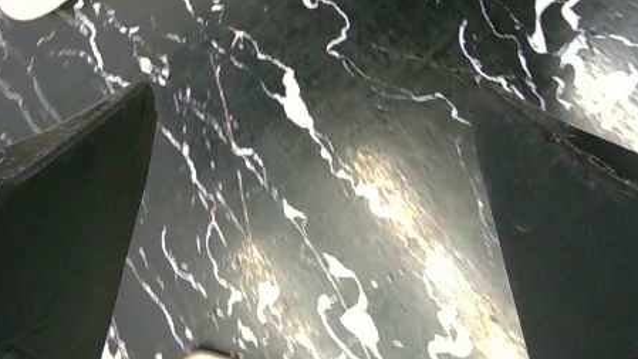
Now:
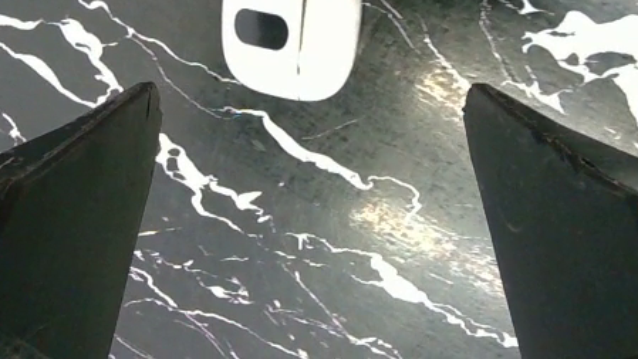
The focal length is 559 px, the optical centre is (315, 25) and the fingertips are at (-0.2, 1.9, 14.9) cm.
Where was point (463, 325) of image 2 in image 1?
[330, 161]
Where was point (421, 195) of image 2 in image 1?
[350, 27]
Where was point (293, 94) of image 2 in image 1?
out of view
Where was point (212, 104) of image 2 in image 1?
out of view
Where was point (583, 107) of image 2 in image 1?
out of view
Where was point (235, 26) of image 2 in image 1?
out of view
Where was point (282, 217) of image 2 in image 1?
[231, 11]
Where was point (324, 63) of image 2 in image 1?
out of view
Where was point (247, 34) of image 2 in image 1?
out of view
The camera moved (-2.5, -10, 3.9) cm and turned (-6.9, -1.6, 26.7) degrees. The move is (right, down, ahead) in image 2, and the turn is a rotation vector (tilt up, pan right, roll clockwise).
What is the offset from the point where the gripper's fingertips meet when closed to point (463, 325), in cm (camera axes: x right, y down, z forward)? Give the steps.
Match in image 1: (330, 161)
Lens distortion: small
With the camera's turn undone = (330, 161) rotated by (6.9, 1.6, -26.7) degrees = (388, 70)
Disparity in y = 70 - 325 = -255 px
Pixels from centre = 70 - 25 = 45 px
Depth = (focal length * move down - pixels from centre * move ahead) / disparity = (559 * (-10) - 45 * 3.9) / (-255) = (-5590 - 175.5) / (-255) = -5765.5 / (-255) = 22.6 cm
Right of the camera: about 6.1 cm
Down from the camera: about 12.3 cm
From the fingertips = (right, down, depth) - fingertips = (6.1, 12.3, 22.6) - (-0.2, 1.9, 14.9) = (6.3, 10.4, 7.7) cm
Between the fingers? no
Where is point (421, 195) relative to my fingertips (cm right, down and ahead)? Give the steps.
Match in image 1: (350, 27)
Lens distortion: small
With the camera's turn undone = (350, 27) rotated by (6.9, 1.6, -26.7) degrees = (347, -58)
Disparity in y = -58 - 195 = -253 px
Pixels from centre = -58 - 25 = -83 px
Depth = (focal length * move down - pixels from centre * move ahead) / disparity = (559 * (-10) - (-83) * 3.9) / (-253) = (-5590 - (-323.7)) / (-253) = -5266.3 / (-253) = 20.8 cm
Right of the camera = (x - centre x) * depth / focal length = (421 - 315) * 20.8 / 559 = 3.9 cm
Down from the camera = (y - centre y) * depth / focal length = (195 - 25) * 20.8 / 559 = 6.3 cm
From the fingertips = (right, down, depth) - fingertips = (3.9, 6.3, 20.8) - (-0.2, 1.9, 14.9) = (4.1, 4.4, 5.9) cm
Between the fingers? no
